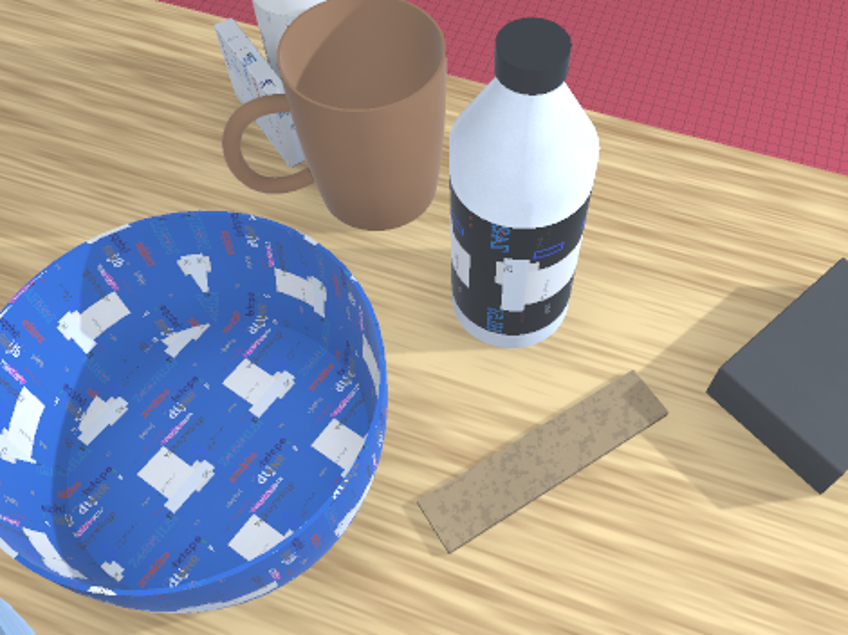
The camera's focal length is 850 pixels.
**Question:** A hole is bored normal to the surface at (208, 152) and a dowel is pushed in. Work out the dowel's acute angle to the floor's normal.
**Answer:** 0°

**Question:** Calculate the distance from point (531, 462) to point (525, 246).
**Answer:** 11.7 centimetres

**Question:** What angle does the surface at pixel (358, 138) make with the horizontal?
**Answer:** 89°

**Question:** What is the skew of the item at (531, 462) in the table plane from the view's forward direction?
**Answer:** 63°

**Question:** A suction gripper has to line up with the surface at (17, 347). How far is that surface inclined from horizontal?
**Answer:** 87°

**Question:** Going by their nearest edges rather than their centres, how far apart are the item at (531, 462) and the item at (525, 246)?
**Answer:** 4.3 centimetres

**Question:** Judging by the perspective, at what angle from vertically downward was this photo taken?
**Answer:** 30°

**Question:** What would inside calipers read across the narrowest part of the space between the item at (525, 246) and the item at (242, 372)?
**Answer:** 5.5 centimetres

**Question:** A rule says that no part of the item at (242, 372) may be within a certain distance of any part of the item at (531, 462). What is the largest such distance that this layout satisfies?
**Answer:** 2.5 centimetres

